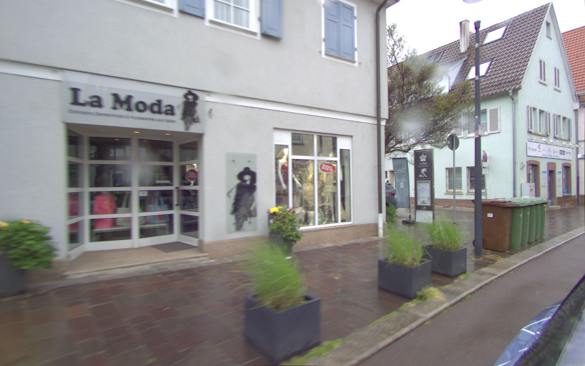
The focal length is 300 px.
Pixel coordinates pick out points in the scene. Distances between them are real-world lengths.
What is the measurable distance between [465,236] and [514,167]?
10.6 m

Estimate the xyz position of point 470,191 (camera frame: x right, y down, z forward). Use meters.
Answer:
(10.51, 0.69, 17.44)

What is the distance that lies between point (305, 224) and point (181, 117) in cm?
358

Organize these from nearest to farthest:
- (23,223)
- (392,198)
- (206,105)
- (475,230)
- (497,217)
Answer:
(23,223) < (206,105) < (475,230) < (497,217) < (392,198)

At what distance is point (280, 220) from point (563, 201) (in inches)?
828

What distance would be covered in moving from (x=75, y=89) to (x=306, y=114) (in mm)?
4279

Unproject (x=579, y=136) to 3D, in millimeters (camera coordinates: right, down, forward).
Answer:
(21726, -3117, 22566)

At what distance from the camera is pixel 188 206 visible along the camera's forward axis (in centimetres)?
712

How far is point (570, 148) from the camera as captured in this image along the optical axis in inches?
748

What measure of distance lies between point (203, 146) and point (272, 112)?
1.64 meters

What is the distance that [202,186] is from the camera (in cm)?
576

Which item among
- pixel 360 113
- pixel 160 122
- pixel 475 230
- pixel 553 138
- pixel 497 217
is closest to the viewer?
pixel 160 122

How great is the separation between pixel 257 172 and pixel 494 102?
16.1m

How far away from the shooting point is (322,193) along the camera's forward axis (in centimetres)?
941

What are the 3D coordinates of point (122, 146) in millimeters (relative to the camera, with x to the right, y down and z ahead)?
(-6862, -1316, 12483)

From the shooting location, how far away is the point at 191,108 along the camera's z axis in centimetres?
544

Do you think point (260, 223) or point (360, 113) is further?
point (360, 113)

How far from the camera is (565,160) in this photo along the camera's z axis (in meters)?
18.5

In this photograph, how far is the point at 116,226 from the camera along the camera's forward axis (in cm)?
638

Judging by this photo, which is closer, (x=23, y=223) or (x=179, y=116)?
(x=23, y=223)

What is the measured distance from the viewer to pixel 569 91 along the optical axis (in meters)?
19.2

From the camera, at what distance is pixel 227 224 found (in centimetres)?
580

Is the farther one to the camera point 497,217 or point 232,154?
point 497,217
